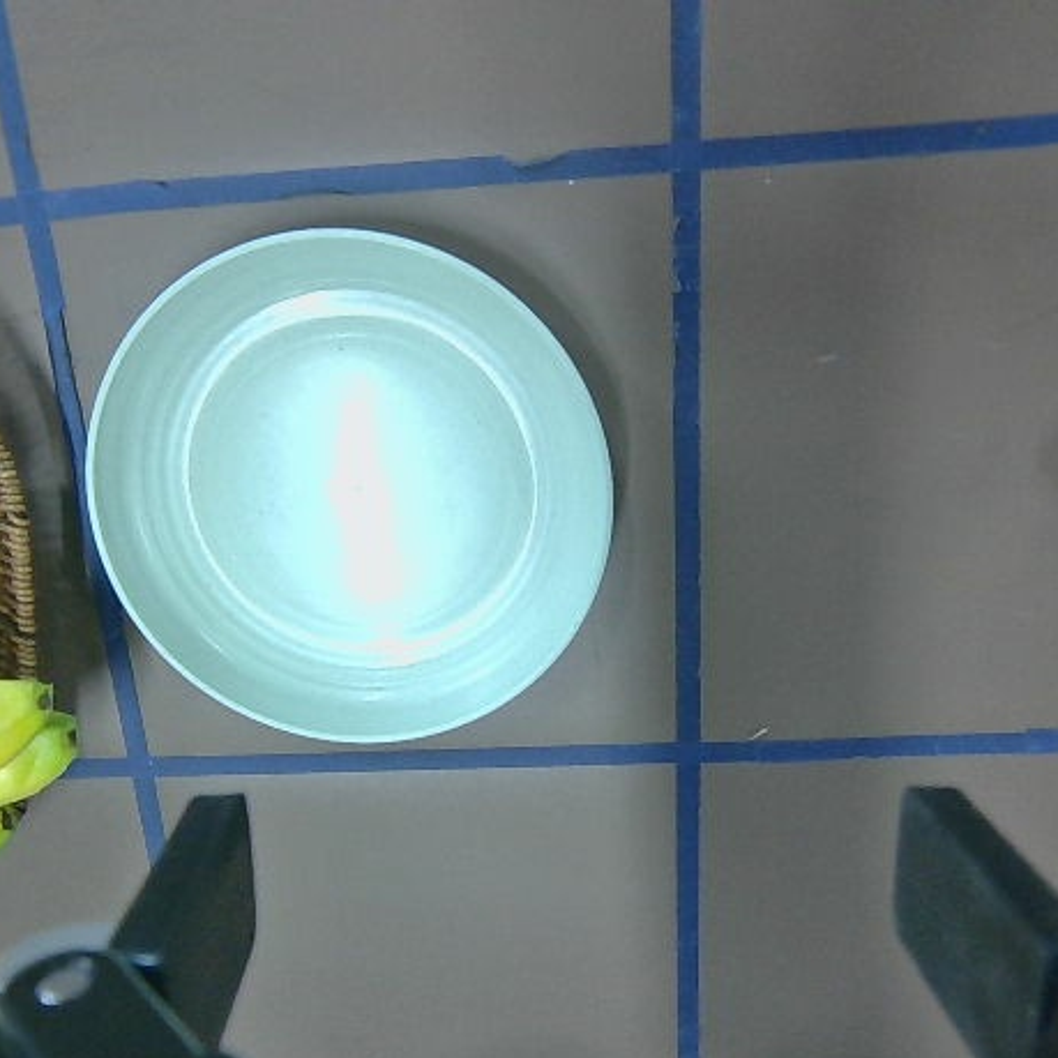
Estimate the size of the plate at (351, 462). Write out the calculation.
True size ≈ 19.5 cm
Edge pixels: (86, 485), (611, 485)
Apparent size = 611 - 86 = 525 px
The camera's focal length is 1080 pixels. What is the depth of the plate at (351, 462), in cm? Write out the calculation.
Distance = focal length · true size / apparent size = 1080 · 19.5 / 525 = 40.1 cm
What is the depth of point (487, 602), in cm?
42.4
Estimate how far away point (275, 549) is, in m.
0.424
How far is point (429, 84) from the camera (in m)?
0.372
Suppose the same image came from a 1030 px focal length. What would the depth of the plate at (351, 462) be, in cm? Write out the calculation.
Distance = focal length · true size / apparent size = 1030 · 19.5 / 525 = 38.3 cm
